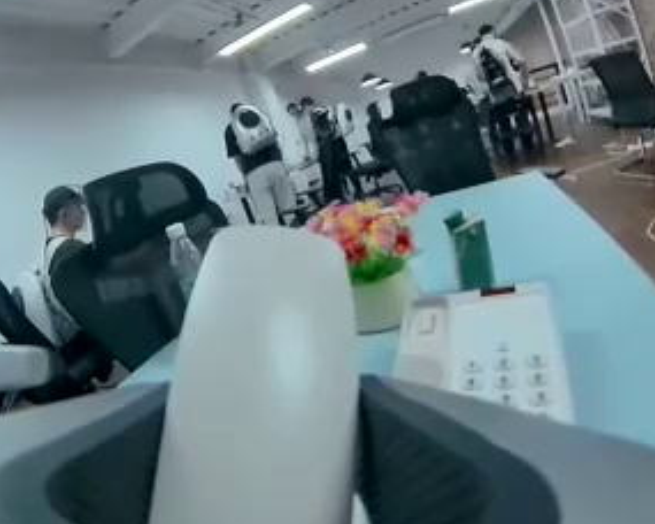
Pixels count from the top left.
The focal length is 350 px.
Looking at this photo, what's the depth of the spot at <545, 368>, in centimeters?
29.1 centimeters
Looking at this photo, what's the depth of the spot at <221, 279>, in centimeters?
9.7 centimeters
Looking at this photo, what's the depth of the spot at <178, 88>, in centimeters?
346.3 centimeters
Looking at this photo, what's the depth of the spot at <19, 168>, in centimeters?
198.2 centimeters
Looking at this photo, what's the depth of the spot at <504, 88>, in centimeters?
314.5 centimeters
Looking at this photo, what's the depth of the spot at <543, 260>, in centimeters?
53.1 centimeters
